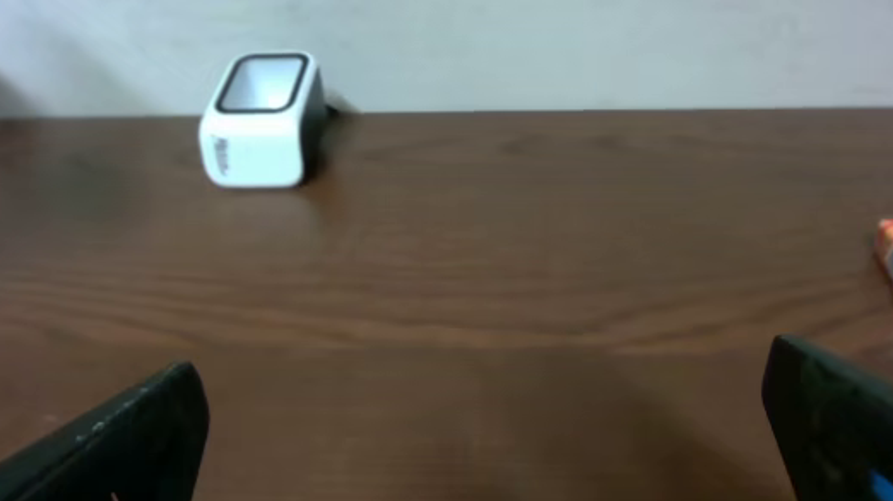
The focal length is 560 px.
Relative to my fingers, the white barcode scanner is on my left.
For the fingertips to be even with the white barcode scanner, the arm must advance 0.37 metres.
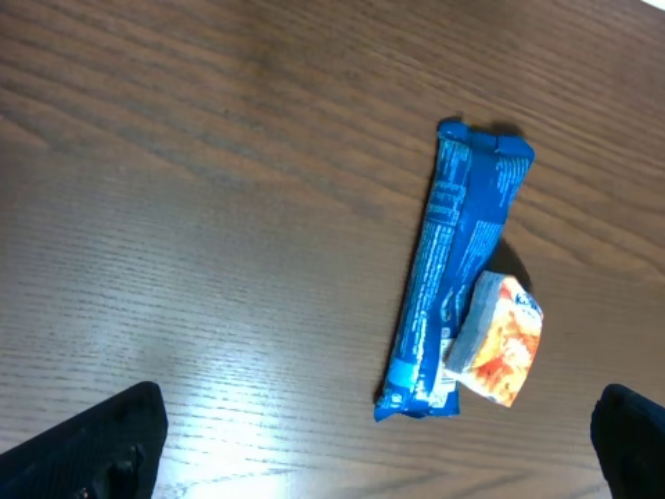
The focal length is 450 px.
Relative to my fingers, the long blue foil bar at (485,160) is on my right.
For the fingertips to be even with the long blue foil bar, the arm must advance 0.20 metres.
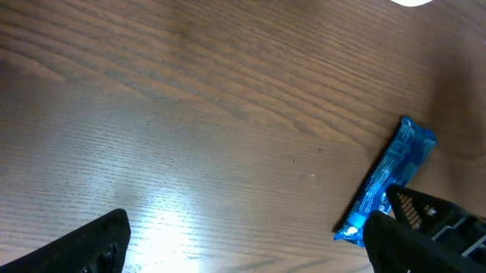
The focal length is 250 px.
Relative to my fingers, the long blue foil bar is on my right.
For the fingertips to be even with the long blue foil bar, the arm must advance 0.23 metres.
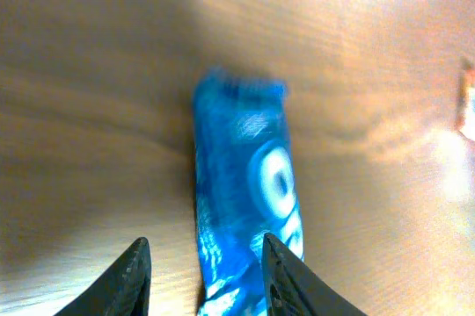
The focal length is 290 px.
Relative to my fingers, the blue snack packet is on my right.
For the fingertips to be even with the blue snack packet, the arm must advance 0.05 metres.
